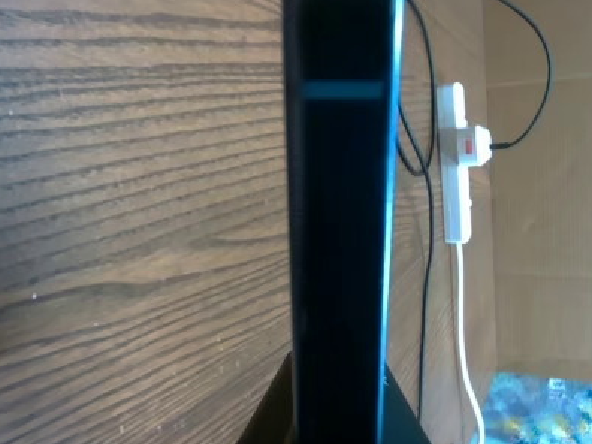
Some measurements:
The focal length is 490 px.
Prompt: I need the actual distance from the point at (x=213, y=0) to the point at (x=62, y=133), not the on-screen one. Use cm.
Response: 10.8

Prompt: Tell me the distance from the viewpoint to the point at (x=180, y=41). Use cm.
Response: 21.8

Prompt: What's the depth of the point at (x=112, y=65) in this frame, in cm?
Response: 18.8

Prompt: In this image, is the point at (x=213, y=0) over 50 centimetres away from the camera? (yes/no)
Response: no

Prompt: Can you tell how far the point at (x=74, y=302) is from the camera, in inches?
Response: 6.9

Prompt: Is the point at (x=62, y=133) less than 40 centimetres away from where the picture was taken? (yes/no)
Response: yes

